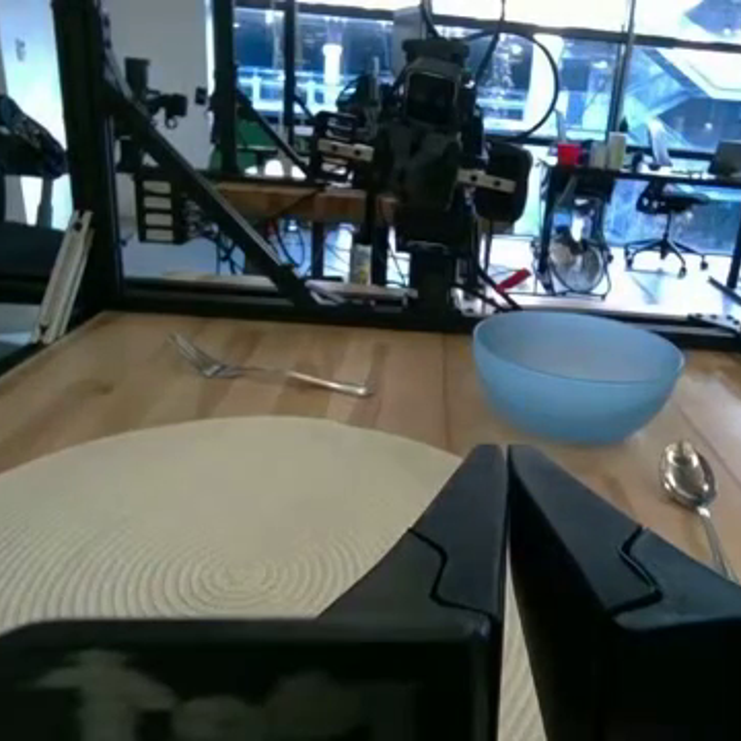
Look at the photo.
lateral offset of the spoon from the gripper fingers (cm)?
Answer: right: 15.0 centimetres
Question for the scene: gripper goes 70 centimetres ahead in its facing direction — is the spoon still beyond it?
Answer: no
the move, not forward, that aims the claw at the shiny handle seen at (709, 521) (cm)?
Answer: right: 15.5 centimetres, down: 19.2 centimetres
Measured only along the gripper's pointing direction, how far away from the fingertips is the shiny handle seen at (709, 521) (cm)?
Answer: approx. 27.8 centimetres
